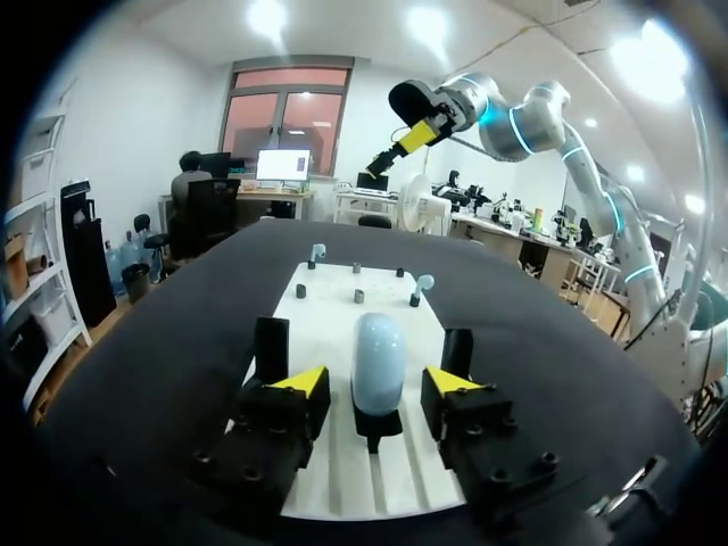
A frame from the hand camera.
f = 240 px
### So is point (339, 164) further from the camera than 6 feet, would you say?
Yes

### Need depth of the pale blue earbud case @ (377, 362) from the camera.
Approximately 0.3 feet.

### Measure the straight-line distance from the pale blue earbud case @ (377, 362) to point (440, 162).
I get 9.3 feet.

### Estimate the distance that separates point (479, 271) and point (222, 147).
~10.5 feet

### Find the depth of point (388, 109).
About 7.3 feet.

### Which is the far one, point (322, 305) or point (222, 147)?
Point (222, 147), I'd say.

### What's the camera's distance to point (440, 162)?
I'd say 8.1 feet.

